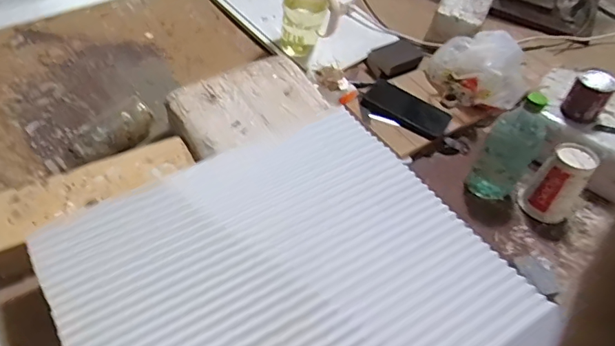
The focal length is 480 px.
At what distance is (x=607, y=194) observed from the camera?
0.924 m

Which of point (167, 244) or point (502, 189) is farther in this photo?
point (502, 189)

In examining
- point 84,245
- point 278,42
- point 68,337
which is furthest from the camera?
point 278,42

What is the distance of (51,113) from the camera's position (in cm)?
89.5

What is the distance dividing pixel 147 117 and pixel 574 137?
2.488 feet

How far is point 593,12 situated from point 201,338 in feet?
4.364

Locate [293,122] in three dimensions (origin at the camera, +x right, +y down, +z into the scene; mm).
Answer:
(-26, -87, 831)

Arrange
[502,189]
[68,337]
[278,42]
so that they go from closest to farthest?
[68,337] < [502,189] < [278,42]

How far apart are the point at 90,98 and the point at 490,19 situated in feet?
3.152

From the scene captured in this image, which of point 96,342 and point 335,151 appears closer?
point 96,342

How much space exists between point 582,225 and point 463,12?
0.514m

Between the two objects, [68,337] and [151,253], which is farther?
[151,253]

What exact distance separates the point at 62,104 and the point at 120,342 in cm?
55.6

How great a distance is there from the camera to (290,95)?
0.878m

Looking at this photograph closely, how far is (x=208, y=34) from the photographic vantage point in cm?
110.7

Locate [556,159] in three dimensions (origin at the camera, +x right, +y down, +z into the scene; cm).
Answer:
(40.0, -2.0, 82.7)

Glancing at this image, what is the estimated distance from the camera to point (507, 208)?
895mm

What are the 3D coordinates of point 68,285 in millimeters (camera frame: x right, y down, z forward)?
(-309, 146, 589)

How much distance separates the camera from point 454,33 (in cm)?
111.0

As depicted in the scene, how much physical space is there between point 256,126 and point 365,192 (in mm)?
216

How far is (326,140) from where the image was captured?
805 mm

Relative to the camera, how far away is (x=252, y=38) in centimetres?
110.8

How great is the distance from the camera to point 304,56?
3.515ft
